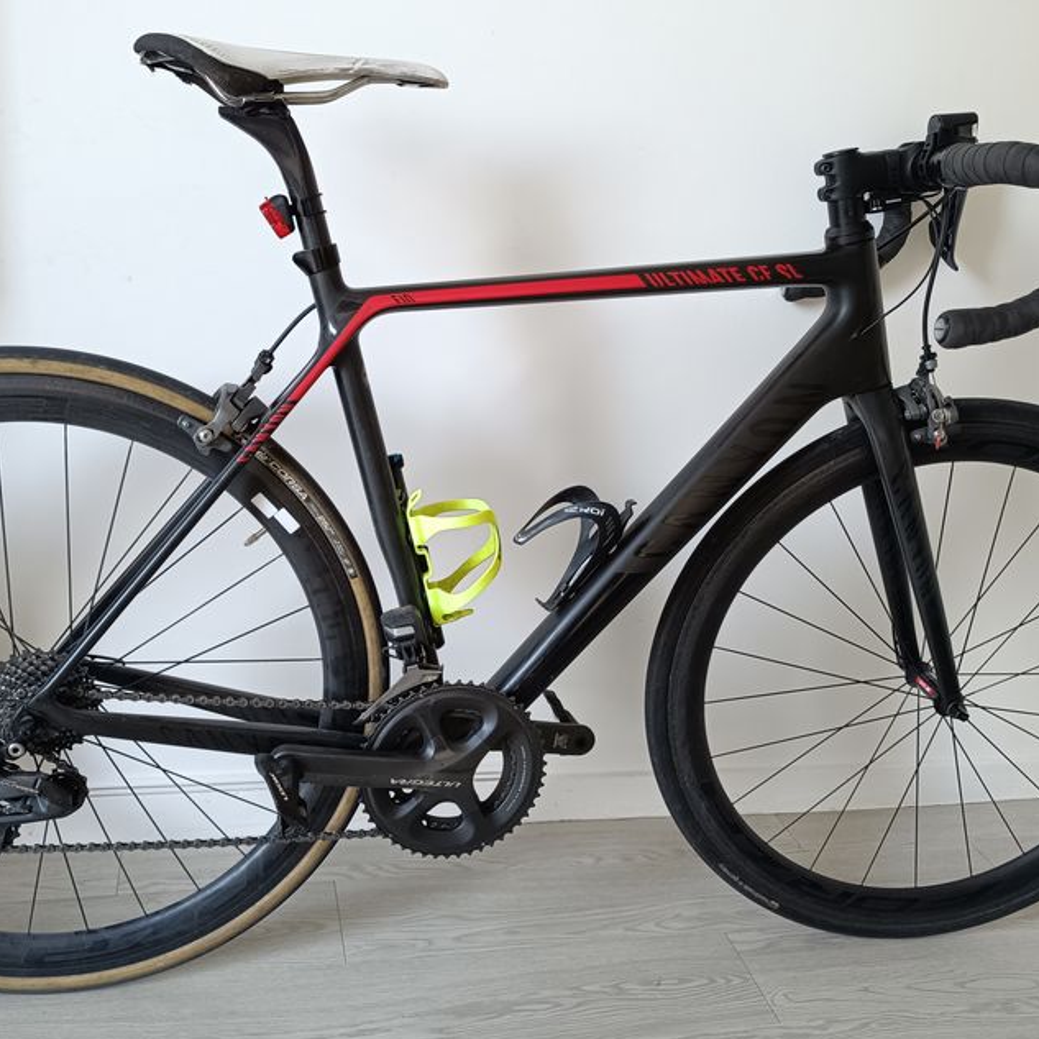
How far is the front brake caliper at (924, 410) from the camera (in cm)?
120.3
